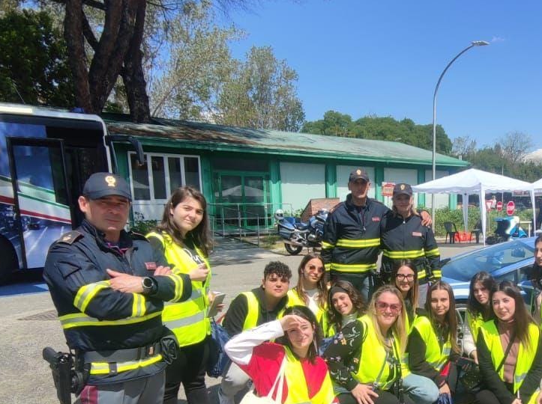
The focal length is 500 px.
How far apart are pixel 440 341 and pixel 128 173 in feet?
48.2

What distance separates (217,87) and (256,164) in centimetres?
1587

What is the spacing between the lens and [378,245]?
4.32 metres

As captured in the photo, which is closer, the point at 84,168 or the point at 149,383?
the point at 149,383

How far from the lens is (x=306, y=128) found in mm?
65431

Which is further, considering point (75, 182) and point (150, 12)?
point (150, 12)

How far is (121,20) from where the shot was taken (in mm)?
14338

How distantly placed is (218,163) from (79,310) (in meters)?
16.9

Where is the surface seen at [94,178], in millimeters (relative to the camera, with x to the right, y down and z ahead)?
(-769, -93, 2423)

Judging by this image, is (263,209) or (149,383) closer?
(149,383)

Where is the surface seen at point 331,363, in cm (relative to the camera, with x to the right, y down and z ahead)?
(39, 104, 310)

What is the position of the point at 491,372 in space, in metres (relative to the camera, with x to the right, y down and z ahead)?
(1.46, 1.14, 3.05)

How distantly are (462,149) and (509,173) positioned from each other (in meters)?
8.99

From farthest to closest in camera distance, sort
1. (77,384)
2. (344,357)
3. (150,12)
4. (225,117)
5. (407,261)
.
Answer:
1. (225,117)
2. (150,12)
3. (407,261)
4. (344,357)
5. (77,384)

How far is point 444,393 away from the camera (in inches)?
127

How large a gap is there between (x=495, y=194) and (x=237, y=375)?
42.3 metres

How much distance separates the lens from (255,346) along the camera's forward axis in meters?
2.64

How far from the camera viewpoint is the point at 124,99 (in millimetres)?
26494

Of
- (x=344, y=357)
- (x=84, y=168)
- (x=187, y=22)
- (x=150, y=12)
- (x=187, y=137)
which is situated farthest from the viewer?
(x=187, y=22)

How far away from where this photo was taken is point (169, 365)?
9.40 feet

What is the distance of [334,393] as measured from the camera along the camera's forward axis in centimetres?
290

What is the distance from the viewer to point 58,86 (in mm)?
18920

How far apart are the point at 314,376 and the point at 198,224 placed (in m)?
1.16
